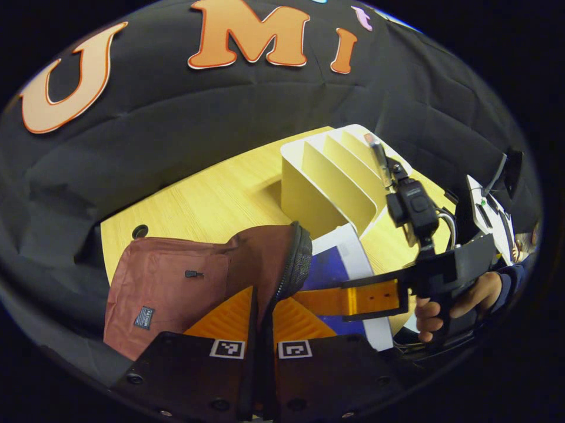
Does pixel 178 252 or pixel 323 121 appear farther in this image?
pixel 323 121

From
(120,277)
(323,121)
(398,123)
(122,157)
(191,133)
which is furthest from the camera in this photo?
(398,123)

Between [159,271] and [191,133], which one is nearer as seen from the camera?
[159,271]

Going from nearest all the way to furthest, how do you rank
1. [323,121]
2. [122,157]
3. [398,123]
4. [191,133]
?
[122,157], [191,133], [323,121], [398,123]

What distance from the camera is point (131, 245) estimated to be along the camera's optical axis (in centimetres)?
27.9

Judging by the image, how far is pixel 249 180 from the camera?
1.937 ft

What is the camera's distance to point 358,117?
0.955 metres

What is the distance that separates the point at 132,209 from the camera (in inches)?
18.37

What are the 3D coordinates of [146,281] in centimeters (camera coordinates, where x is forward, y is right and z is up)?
(25.7, -24.6, -14.8)

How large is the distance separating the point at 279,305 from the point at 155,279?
284 mm

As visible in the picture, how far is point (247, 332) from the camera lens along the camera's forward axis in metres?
0.076

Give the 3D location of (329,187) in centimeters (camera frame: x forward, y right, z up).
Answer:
(45.5, 11.7, 6.7)

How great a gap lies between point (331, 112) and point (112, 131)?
867mm

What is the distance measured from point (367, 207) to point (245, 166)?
438 millimetres

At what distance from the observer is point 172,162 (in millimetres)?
469

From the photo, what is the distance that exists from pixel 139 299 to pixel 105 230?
0.367 metres

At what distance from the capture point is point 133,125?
29.4 cm

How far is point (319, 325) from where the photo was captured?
8.7cm

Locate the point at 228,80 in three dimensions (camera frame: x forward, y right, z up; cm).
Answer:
(36.0, -12.3, 39.1)

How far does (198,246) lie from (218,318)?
0.905 ft

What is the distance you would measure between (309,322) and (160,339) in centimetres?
8.0

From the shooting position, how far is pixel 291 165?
1.233ft

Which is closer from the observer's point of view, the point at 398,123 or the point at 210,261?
the point at 210,261
